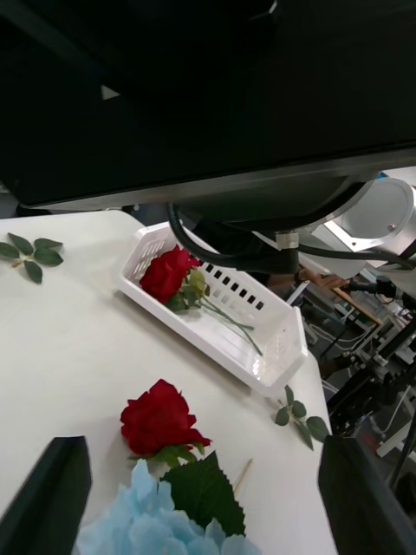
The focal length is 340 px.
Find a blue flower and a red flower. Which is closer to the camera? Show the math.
Blue flower: at (165, 531), depth ≈ 22.9 cm
Red flower: at (159, 418), depth ≈ 34.6 cm
Comparison: 22.9 < 34.6
Answer: blue flower
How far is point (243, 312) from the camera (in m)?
0.82
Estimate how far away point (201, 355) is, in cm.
60.9
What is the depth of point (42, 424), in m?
0.33
